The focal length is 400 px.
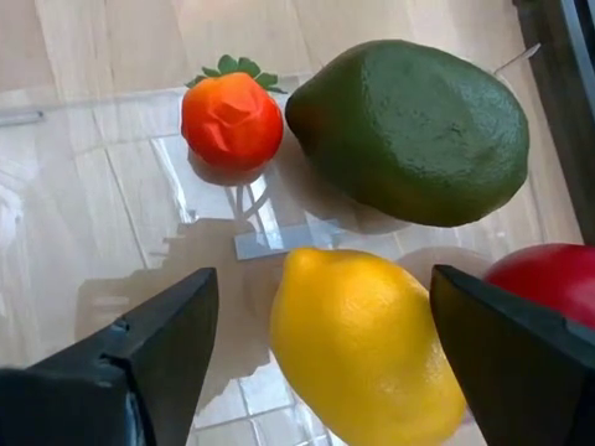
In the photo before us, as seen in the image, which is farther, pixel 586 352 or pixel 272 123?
pixel 272 123

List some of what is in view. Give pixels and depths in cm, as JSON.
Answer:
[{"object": "lemon", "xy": [363, 341], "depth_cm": 10.1}]

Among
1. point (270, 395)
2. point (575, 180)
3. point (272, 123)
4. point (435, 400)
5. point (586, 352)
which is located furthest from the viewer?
point (575, 180)

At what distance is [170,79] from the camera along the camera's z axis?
148 millimetres

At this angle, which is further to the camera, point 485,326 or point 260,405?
point 260,405

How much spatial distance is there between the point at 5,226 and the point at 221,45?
0.332ft

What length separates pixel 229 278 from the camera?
146mm

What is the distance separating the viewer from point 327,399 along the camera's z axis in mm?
105

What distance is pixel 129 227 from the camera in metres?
0.140

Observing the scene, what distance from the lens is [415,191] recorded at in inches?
4.54

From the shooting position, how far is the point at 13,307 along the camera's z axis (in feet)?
0.424

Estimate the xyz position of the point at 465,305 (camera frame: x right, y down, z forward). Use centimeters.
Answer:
(3.6, 1.8, 8.8)

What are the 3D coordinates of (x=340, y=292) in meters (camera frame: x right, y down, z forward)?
(0.011, 0.018, 0.104)

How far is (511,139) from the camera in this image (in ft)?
0.375

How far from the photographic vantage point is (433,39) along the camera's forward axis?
6.88 inches

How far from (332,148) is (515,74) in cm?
11.3

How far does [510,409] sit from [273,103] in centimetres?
10.0

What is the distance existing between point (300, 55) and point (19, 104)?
10.5 cm
